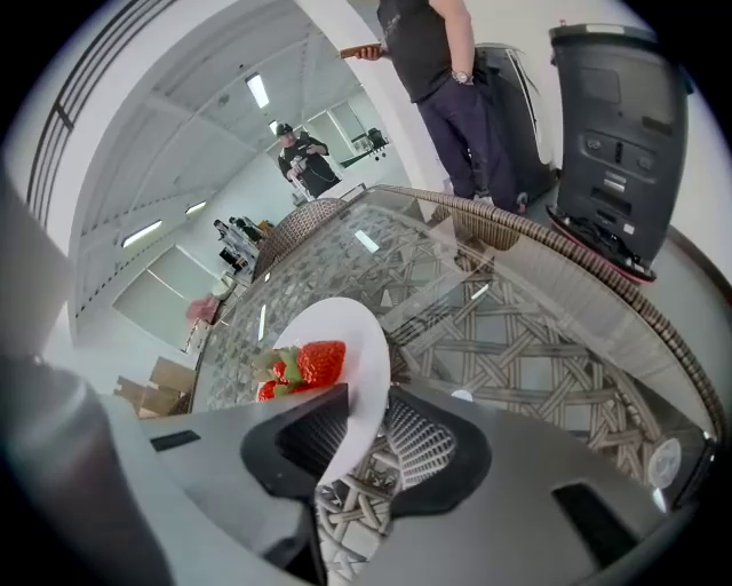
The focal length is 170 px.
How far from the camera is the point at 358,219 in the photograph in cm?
29.8

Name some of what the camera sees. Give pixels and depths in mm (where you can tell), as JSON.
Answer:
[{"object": "plate", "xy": [349, 343]}, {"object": "strawberries", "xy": [307, 366], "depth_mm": 113}]

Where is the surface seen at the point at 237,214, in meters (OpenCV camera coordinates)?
(-3.710, -2.391, 4.010)

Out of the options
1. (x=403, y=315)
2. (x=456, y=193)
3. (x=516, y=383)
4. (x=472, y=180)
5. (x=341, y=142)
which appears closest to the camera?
(x=516, y=383)

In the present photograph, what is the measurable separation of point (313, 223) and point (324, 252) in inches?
16.61

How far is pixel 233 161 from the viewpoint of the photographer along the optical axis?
3.018 meters

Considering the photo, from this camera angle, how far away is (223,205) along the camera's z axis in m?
3.689

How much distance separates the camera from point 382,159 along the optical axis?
3.264 metres

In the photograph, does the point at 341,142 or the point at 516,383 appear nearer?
the point at 516,383

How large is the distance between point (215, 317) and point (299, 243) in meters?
4.802

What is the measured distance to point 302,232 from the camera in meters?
0.652

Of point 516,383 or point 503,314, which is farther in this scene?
point 503,314

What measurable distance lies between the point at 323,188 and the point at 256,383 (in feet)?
6.745

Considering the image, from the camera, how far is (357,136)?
4436mm

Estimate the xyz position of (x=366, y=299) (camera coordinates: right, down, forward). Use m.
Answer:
(0.000, 0.002, 0.178)

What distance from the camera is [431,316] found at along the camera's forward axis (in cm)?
13.3

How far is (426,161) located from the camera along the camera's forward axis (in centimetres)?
118.4

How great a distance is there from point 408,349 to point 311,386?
76 millimetres
